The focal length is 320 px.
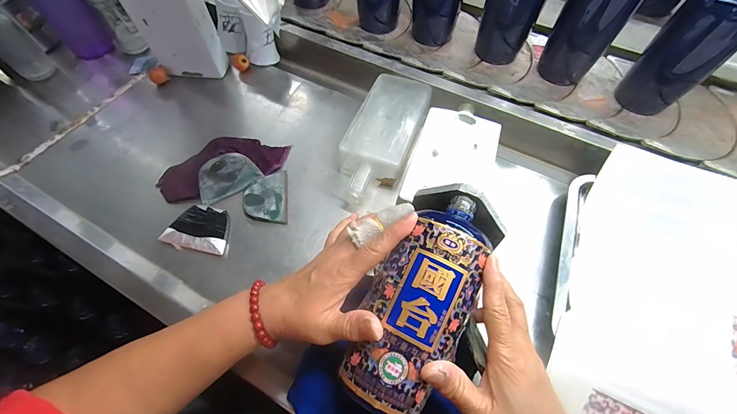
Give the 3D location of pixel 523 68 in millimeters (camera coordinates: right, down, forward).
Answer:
(263, -235, 540)

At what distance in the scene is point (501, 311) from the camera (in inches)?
9.76

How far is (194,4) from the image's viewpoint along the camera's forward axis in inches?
18.47

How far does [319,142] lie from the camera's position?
0.498m

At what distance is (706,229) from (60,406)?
2.254 feet

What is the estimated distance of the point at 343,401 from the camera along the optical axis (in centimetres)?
28.2

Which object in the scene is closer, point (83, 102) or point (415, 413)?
point (415, 413)

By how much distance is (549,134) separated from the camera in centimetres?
47.1

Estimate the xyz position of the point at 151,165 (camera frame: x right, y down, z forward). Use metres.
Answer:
(-0.317, -0.060, 0.465)

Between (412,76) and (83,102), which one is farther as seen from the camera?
(83,102)

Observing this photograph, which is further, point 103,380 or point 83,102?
point 83,102

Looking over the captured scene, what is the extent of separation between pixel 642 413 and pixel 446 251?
0.850ft

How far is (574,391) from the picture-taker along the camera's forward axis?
312 millimetres

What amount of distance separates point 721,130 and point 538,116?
26.8cm

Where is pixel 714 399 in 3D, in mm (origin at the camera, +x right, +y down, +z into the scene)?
(330, 184, 303)

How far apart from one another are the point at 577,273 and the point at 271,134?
0.457 meters

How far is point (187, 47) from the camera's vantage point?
1.705 ft

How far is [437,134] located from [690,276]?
1.147ft

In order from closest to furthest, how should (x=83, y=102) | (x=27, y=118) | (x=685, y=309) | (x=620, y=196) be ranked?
1. (x=685, y=309)
2. (x=620, y=196)
3. (x=27, y=118)
4. (x=83, y=102)

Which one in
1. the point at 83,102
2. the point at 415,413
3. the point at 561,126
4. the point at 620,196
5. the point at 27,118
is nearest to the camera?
the point at 415,413

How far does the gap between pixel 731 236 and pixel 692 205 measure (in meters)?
0.054

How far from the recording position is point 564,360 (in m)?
0.315

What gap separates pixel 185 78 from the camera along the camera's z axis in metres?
0.571
